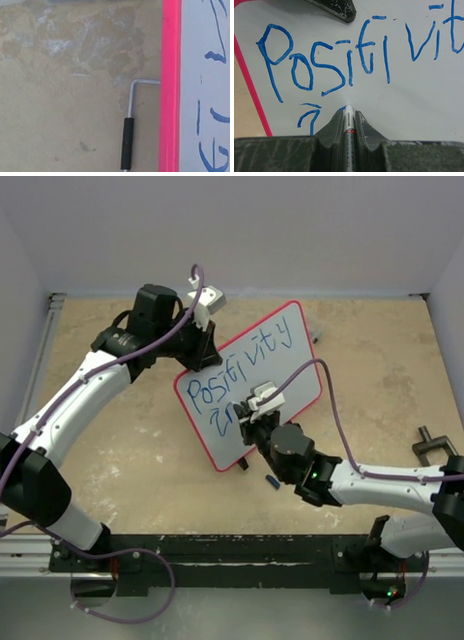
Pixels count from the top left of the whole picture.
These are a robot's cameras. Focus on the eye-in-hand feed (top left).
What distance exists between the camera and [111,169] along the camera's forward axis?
371 mm

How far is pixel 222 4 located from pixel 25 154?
9.84 inches

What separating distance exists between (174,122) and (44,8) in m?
0.313

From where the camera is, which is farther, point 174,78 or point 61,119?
point 61,119

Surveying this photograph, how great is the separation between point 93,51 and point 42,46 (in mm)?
50

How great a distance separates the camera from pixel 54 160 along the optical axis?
37.4cm

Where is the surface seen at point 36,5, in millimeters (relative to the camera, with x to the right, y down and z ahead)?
(-77, -81, 411)

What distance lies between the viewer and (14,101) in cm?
38.8

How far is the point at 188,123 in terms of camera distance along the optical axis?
0.452 ft

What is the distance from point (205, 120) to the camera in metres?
0.161

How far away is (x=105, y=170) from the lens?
14.60 inches

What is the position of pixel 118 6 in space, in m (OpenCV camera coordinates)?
(0.006, -0.084, 0.412)

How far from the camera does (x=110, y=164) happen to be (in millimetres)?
372

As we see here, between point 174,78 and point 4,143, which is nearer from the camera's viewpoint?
point 174,78

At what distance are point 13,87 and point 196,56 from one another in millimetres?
271

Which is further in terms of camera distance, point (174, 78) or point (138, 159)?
point (138, 159)

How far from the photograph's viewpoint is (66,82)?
15.43 inches
